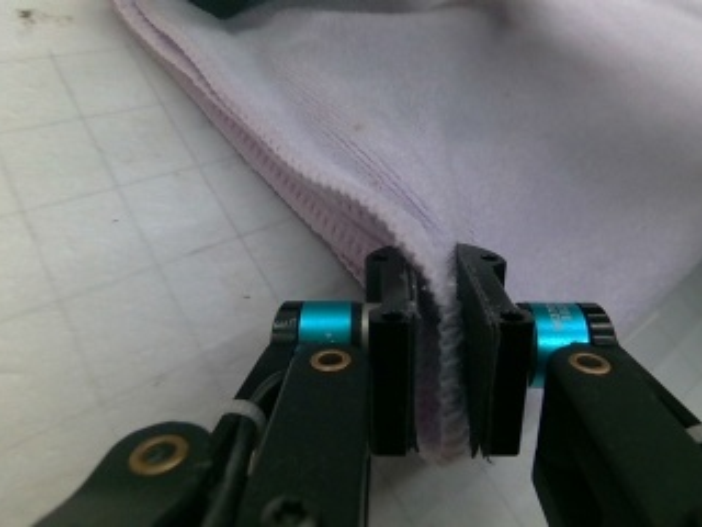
From where the picture was taken, point x=172, y=132 is about 130 mm away.
Relative to the camera, point x=347, y=207 sits at a depth of 98 mm.
The camera sees point x=200, y=115 at a depth of 127 mm.
